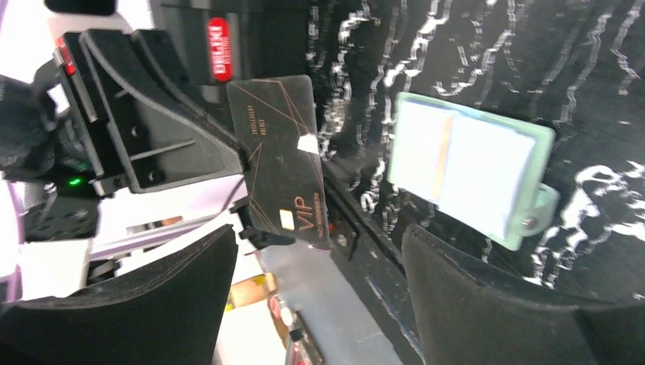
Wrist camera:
real distance the spot at [599, 298] to the credit card at pixel [283, 155] = 23.9 centimetres
farther from lens, the credit card at pixel [283, 155] or the spot at [599, 298] = the spot at [599, 298]
more distant: the spot at [171, 49] or the spot at [513, 94] = the spot at [513, 94]
